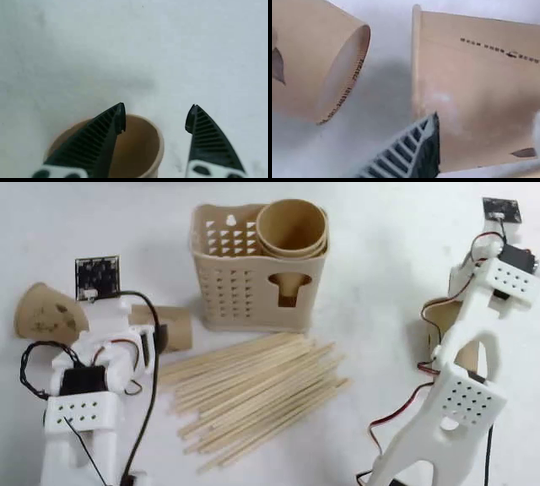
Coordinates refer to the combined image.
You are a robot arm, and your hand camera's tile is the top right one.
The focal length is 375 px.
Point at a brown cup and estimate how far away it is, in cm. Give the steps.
Location: (518, 72)
Edges: (522, 23), (522, 160)
Span in the image = 160 - 23 = 137 px
True span ≈ 5.4 cm
Distance from the camera = focal length · true span / span in the image = 375 · 5.4 / 137 = 14.8 cm
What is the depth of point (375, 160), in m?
0.101
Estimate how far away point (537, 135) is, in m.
0.138
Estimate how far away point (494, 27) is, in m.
0.146
